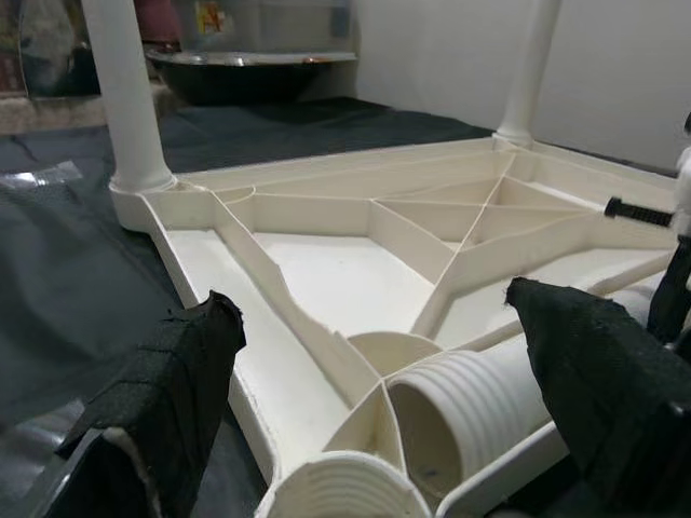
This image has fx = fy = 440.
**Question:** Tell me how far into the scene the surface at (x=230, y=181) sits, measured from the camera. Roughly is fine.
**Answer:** Somewhere near 39cm.

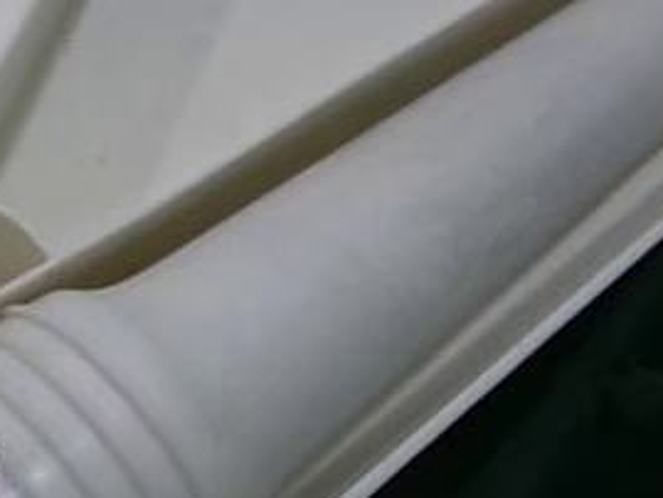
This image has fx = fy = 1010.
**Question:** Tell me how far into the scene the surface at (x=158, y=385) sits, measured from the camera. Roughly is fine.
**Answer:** Somewhere near 11cm.

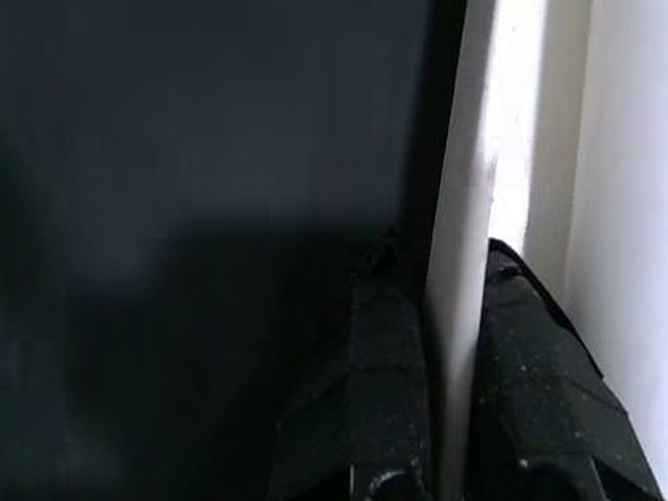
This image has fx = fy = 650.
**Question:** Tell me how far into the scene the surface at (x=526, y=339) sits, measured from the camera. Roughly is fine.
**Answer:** Somewhere near 7cm.

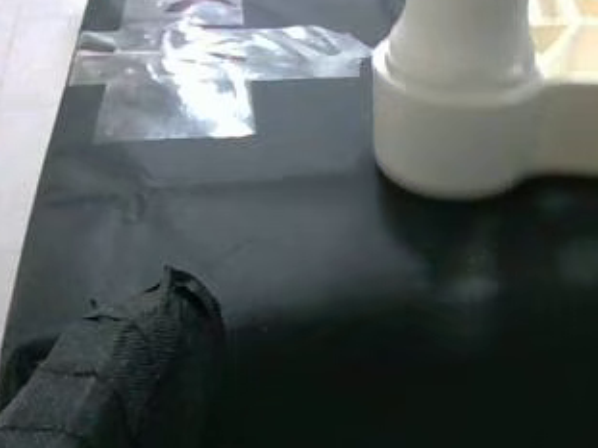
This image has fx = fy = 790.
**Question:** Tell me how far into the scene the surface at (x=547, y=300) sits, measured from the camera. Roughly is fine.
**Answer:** Somewhere near 20cm.

